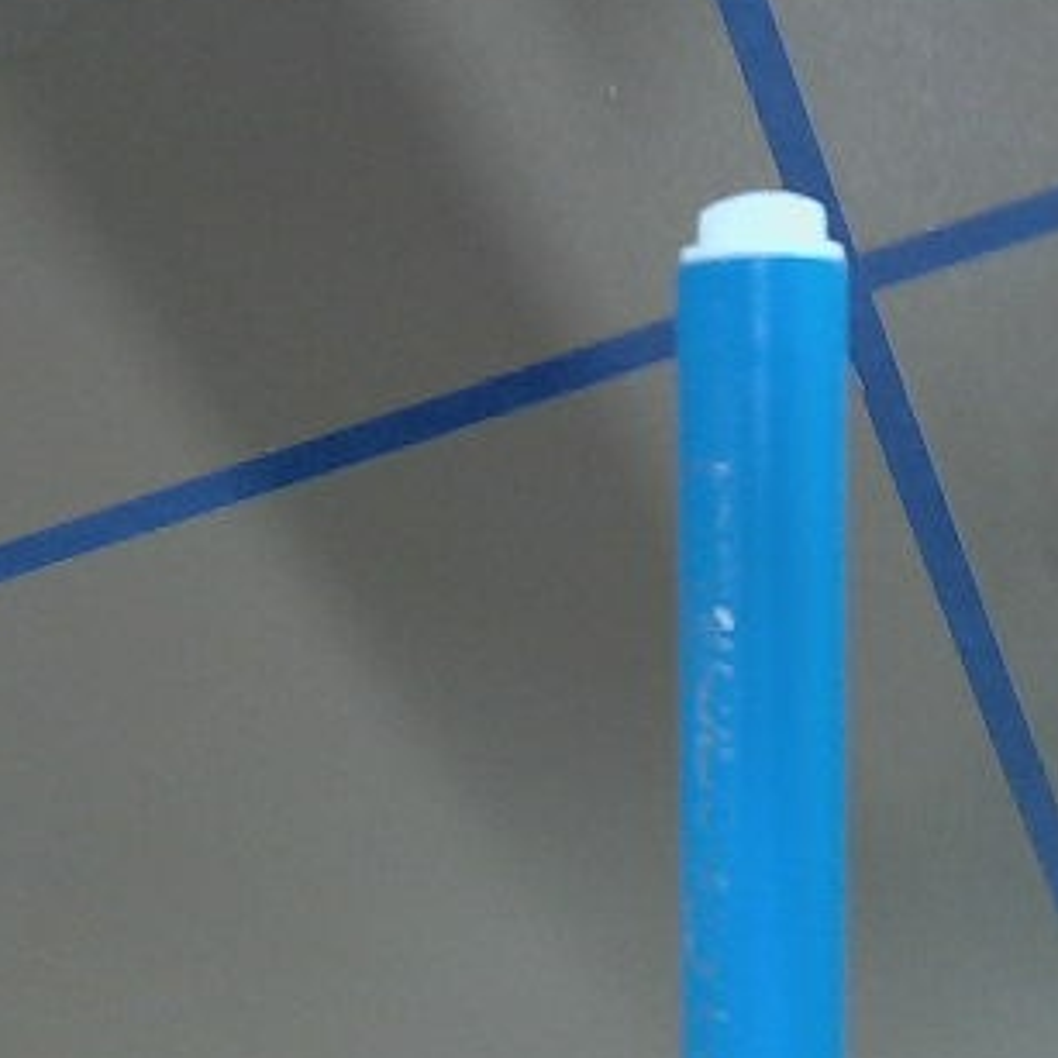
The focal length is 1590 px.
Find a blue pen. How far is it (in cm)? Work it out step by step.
Location: (766, 267)
Edge pixels: (684, 746), (842, 746)
Span in pixels = 842 - 684 = 158 px
Physical span ≈ 1.2 cm
Distance = focal length * physical span / span in pixels = 1590 * 1.2 / 158 = 12.1 cm
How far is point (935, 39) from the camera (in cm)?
32.6
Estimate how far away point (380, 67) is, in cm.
33.5
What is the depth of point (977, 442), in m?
0.374
